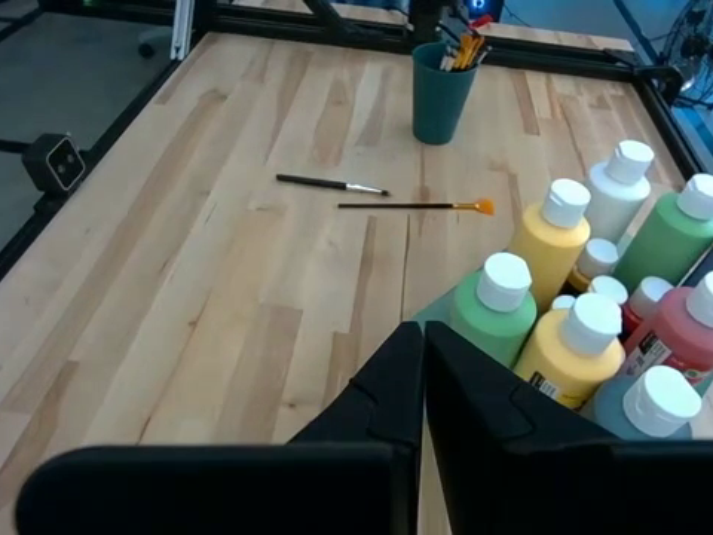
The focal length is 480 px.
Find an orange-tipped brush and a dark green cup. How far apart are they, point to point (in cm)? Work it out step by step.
Orange-tipped brush: at (483, 205), depth ≈ 55.8 cm
Dark green cup: at (440, 88), depth ≈ 56.2 cm
Offset across the image ≈ 14.6 cm
Depth offset = 56.2 − 55.8 = 0.4 cm
Distance = √(offset across the image² + depth offset²) = √(14.6² + 0.4²) = 14.6 cm
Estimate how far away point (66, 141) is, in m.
0.491
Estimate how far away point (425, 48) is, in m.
0.582
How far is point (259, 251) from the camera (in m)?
0.481
